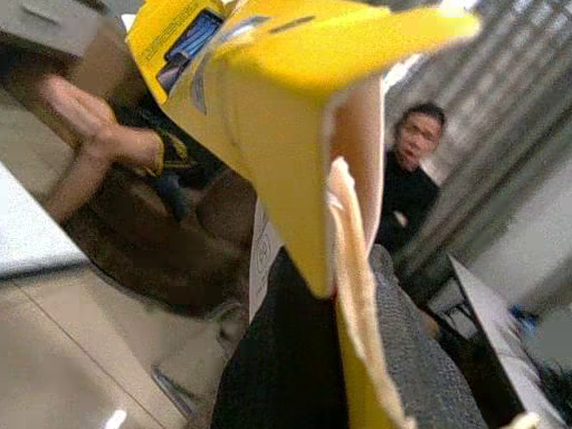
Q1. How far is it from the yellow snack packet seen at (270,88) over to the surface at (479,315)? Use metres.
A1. 1.203 meters

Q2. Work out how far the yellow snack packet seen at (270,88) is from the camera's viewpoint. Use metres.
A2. 0.073 meters

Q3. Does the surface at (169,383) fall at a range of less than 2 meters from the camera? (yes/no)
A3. yes

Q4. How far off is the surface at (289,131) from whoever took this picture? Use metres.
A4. 0.073 meters

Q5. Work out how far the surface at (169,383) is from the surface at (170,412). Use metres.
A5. 0.097 meters

